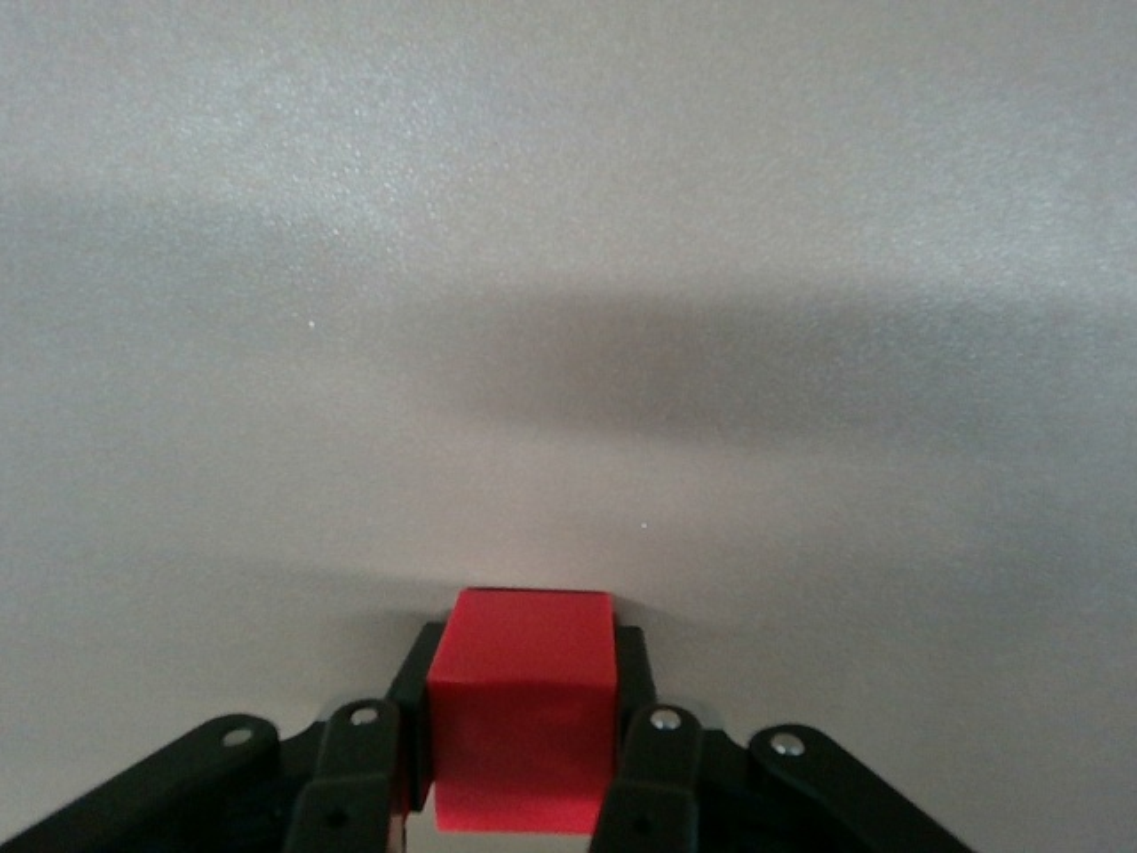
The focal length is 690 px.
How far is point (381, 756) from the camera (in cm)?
10.6
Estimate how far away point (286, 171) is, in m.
0.137
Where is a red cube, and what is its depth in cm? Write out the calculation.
Location: (523, 670)
Endpoints: (430, 711), (615, 711)
Apparent size = 615 - 430 = 185 px
Real size ≈ 3.5 cm
Depth = focal length * real size / apparent size = 690 * 3.5 / 185 = 13.1 cm
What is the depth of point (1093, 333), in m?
0.139
